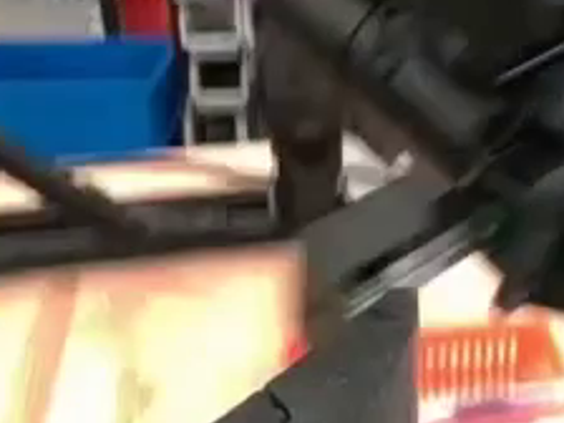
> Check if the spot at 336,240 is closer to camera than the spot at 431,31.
yep
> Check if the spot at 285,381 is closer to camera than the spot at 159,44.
yep
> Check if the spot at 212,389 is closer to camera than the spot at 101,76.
yep
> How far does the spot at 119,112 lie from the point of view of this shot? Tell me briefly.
219 centimetres.
